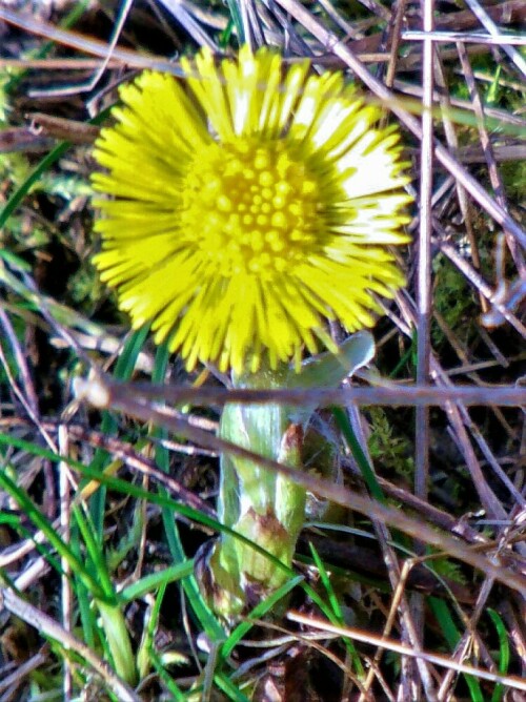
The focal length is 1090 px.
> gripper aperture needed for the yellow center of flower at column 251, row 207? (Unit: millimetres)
roughly 12 millimetres
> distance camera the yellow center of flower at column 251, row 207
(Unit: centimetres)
It's about 8.2 centimetres away.
